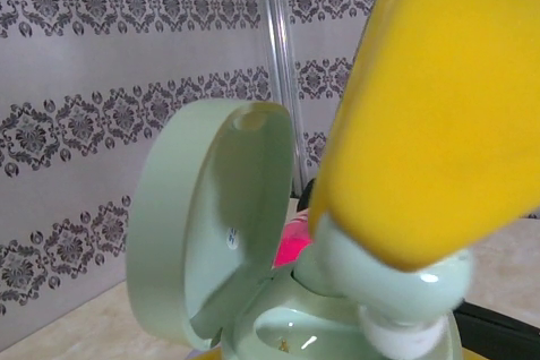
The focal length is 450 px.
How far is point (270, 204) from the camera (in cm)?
10.5
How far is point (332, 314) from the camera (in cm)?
7.8
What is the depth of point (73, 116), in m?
0.51
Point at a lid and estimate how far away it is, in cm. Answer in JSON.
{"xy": [214, 187], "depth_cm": 7.8}
